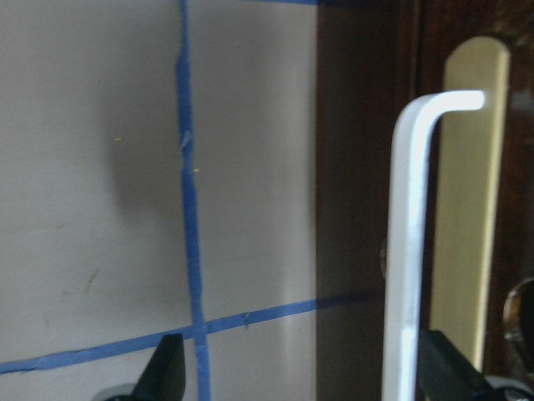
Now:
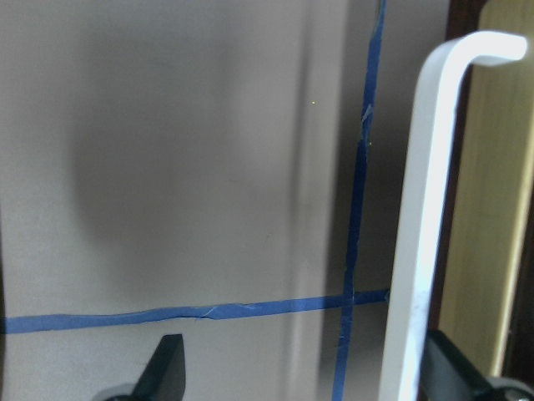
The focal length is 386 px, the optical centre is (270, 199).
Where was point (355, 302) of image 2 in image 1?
[208, 331]
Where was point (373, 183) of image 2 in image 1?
[207, 210]
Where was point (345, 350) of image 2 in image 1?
[206, 379]
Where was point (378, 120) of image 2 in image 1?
[201, 145]
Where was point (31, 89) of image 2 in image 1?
out of view
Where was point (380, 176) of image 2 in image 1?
[214, 202]
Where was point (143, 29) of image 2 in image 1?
out of view
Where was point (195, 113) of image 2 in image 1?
out of view
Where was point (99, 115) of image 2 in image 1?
out of view
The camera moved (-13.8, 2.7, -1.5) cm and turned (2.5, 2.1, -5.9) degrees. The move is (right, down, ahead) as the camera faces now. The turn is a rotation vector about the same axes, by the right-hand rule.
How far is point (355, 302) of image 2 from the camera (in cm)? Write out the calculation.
In image 1: (208, 331)
Lens distortion: small
With the camera's turn undone = (208, 331) rotated by (-2.5, -2.1, 5.9) degrees = (178, 343)
Parallax in x = 178 − 355 = -177 px
Pixels from centre = 178 − 270 = -92 px
Depth = (focal length × move right − pixels from centre × move ahead) / parallax = (386 × (-13.8) − (-92) × (-1.5)) / (-177) = (-5326.8 − 138) / (-177) = -5464.8 / (-177) = 30.9 cm
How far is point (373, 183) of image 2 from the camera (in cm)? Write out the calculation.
In image 1: (207, 210)
Lens distortion: small
With the camera's turn undone = (207, 210) rotated by (-2.5, -2.1, 5.9) degrees = (191, 220)
Parallax in x = 191 − 373 = -182 px
Pixels from centre = 191 − 270 = -79 px
Depth = (focal length × move right − pixels from centre × move ahead) / parallax = (386 × (-13.8) − (-79) × (-1.5)) / (-182) = (-5326.8 − 118.5) / (-182) = -5445.3 / (-182) = 29.9 cm
